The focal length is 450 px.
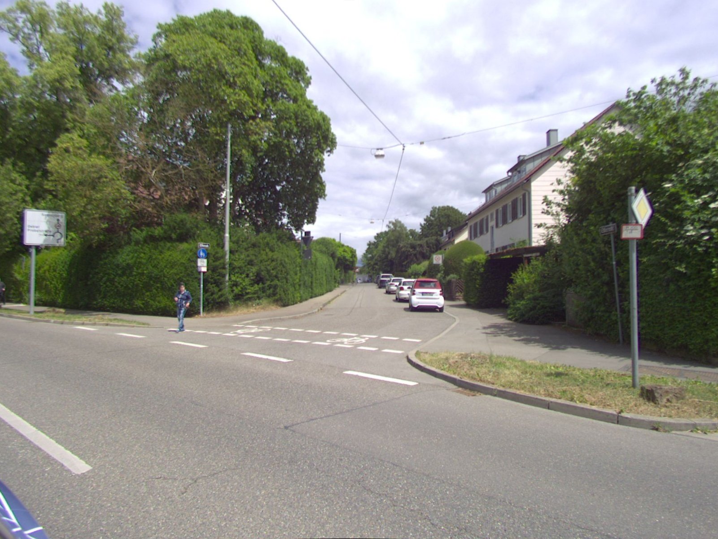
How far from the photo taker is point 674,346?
932 cm

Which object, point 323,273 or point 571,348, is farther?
point 323,273

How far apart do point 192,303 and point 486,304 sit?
13.6 metres

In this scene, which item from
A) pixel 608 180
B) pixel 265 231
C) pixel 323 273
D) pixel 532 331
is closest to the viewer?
pixel 608 180

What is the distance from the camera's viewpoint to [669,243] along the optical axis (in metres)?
9.27

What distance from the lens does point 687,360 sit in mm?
8623

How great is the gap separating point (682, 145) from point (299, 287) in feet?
65.2

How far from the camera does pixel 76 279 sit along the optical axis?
23.9m

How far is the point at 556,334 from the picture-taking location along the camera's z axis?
482 inches

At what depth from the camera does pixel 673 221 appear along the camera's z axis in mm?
8736

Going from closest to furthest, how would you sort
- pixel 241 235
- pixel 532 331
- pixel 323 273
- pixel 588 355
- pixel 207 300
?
pixel 588 355 → pixel 532 331 → pixel 207 300 → pixel 241 235 → pixel 323 273

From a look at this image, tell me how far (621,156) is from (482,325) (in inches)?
266

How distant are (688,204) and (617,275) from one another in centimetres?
252

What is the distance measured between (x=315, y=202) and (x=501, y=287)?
11639mm

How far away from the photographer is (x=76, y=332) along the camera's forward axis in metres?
13.8

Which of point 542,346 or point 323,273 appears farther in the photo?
point 323,273

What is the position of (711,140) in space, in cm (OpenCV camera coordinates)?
(716, -256, 922)

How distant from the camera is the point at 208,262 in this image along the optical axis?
19.3 meters

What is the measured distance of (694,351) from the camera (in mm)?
8778

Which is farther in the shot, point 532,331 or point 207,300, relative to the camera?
point 207,300

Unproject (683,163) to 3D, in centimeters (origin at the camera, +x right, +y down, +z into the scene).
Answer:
(677, -215, 944)

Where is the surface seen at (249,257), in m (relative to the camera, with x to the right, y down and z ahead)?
(-5.28, -0.56, 21.53)

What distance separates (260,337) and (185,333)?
8.60ft
